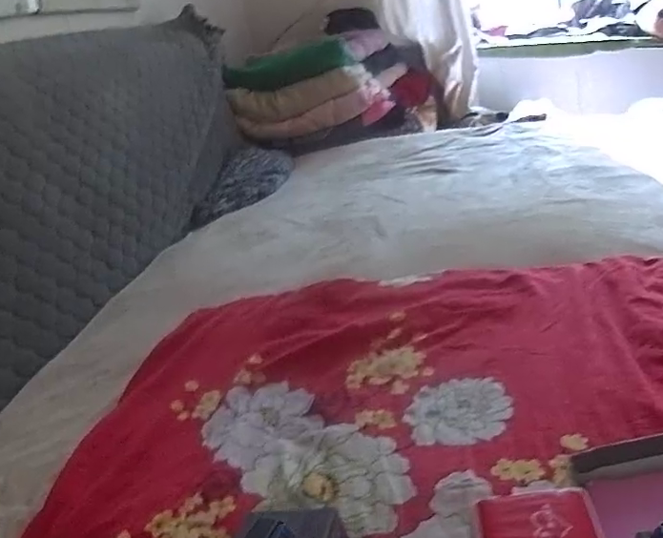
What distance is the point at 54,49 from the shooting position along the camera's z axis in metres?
1.254

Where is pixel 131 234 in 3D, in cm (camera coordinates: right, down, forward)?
(-46.0, -9.1, 129.6)

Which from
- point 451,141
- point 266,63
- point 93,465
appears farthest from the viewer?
point 266,63

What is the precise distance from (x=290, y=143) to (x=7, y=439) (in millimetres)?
1519

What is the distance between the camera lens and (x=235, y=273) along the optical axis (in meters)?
1.050

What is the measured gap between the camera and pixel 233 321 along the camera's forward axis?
2.658ft

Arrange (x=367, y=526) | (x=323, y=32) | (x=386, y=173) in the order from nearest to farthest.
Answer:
(x=367, y=526)
(x=386, y=173)
(x=323, y=32)

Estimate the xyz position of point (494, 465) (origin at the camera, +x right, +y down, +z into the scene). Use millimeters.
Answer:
(132, 162, 453)

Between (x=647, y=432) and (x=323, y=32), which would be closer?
(x=647, y=432)

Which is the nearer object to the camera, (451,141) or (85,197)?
(85,197)

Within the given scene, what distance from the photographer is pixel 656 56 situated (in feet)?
8.466

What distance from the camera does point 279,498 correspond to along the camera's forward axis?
1.610ft

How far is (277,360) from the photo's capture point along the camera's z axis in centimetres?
71.2

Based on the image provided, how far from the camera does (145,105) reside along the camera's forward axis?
1499 millimetres

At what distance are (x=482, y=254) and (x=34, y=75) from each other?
0.998 meters

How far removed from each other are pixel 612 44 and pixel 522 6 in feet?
2.516

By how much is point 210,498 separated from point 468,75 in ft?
8.059

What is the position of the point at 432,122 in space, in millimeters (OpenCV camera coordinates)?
(417, -649, 2519)

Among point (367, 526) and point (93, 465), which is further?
point (93, 465)

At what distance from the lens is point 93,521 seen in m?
0.513

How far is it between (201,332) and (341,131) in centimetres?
136.3

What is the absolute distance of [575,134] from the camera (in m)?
1.555

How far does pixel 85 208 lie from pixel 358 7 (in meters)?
2.054
